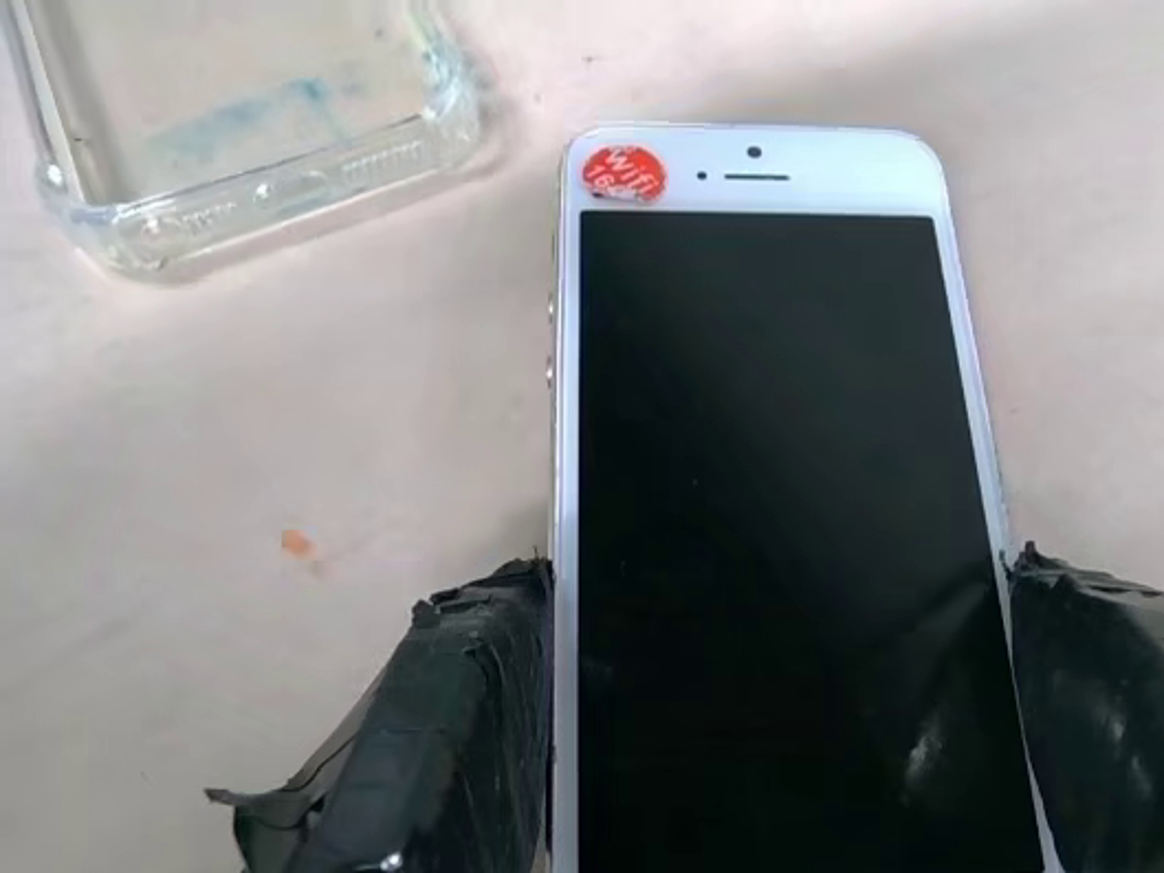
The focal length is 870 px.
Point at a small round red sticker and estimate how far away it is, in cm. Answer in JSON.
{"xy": [623, 172], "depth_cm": 12.1}
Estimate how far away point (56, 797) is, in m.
0.097
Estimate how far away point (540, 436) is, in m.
0.120
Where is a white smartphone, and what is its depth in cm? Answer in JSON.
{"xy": [804, 860], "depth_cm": 8.8}
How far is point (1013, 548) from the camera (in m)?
0.104
